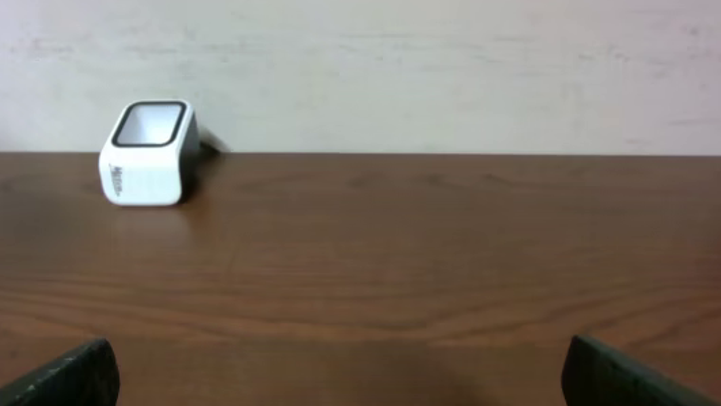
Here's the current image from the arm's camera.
### From the camera's point of view, how much farther is point x=463, y=152 than point x=701, y=216? Answer in centimeters. Tell me briefly.
Close to 14.0 cm.

### depth from camera for point x=611, y=300
Answer in centimeters. Tell me briefly.
I'd estimate 36.5 cm.

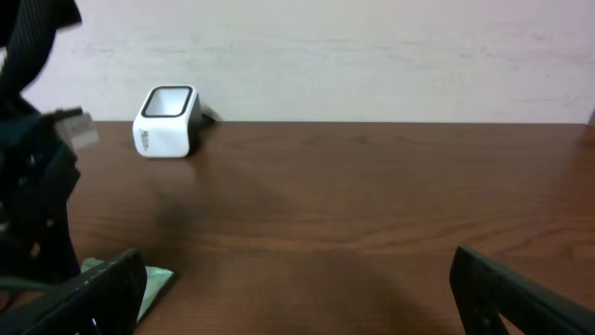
### From the camera's point of view, how much farther is point x=390, y=107 than point x=484, y=246? Answer in centimeters. Tell me briefly.
Close to 27.6 cm.

### depth from camera for point x=548, y=119
Answer in centimeters. Tell me briefly.
I'd estimate 60.1 cm.

